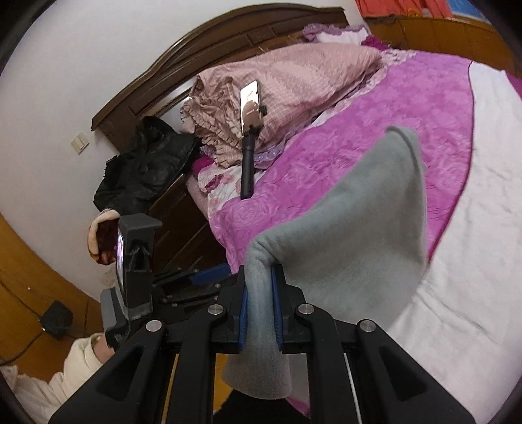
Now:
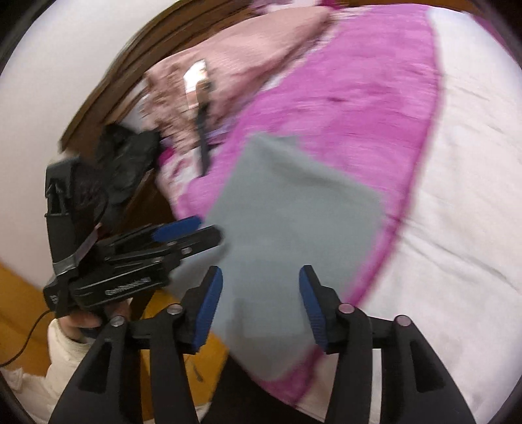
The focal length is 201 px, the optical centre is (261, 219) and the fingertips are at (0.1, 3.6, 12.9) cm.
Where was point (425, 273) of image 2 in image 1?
[428, 321]
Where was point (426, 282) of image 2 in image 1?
[428, 328]
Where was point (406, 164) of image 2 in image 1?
[431, 235]
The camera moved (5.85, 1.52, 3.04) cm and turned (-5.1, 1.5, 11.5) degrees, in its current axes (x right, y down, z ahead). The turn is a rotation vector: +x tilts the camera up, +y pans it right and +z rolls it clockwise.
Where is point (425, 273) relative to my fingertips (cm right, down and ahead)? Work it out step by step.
Match in image 1: (428, 321)
Lens distortion: too large to triangulate
Depth by eye ~ 11.2 cm
Right of the camera ~ 12.7 cm
Down from the camera ~ 4.2 cm
From the fingertips = (right, down, depth) - fingertips = (12.7, 4.2, 11.2) - (0.1, 3.6, 12.9) = (12.6, 0.6, -1.7) cm
Would closing now pinch that exact spot? no
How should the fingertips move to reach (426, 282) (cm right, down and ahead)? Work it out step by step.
Match in image 1: (428, 328)
Lens distortion: too large to triangulate
Depth by eye ~ 10.9 cm
Right of the camera ~ 12.7 cm
Down from the camera ~ 4.8 cm
From the fingertips = (right, down, depth) - fingertips = (12.7, 4.8, 10.9) - (0.1, 3.6, 12.9) = (12.6, 1.2, -2.0) cm
Would closing now pinch that exact spot? no
